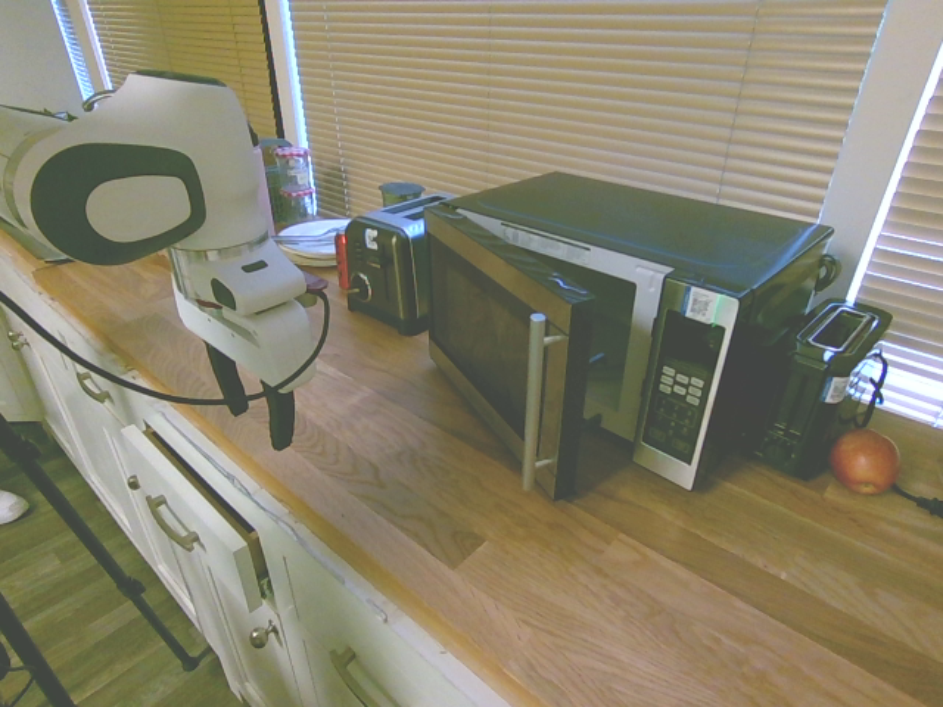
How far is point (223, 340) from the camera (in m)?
0.559
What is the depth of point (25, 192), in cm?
38.6
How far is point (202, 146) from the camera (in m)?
0.442
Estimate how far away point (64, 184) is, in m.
0.377
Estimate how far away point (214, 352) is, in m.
0.606
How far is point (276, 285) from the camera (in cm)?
48.4
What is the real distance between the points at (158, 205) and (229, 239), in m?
0.073
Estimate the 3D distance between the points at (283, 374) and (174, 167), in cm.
18.2
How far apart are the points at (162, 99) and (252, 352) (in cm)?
21.2
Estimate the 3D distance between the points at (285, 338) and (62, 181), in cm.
18.7
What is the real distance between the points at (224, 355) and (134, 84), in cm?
27.4
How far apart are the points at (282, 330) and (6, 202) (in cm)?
20.8
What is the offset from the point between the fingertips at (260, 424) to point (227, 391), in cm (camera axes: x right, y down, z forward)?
-3.5, -3.7, 0.1
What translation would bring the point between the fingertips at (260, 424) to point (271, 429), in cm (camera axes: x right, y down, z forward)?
2.9, -0.1, -4.6
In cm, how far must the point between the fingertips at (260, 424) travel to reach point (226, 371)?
6.7
